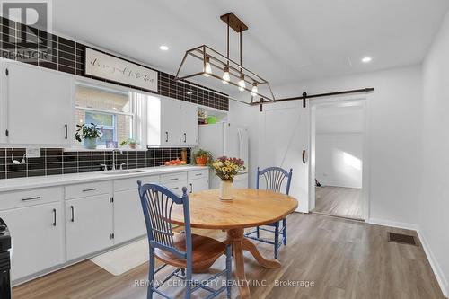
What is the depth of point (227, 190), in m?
2.342
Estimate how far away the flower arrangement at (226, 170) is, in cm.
228.5
